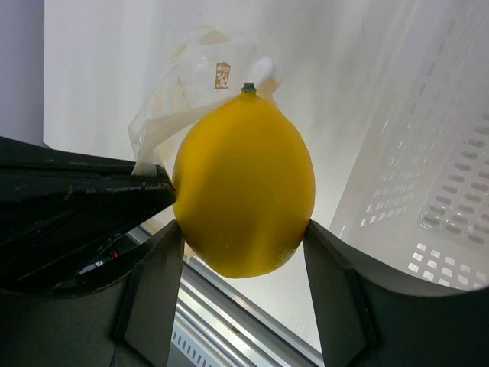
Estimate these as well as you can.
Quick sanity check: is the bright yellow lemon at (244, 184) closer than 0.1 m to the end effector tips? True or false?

true

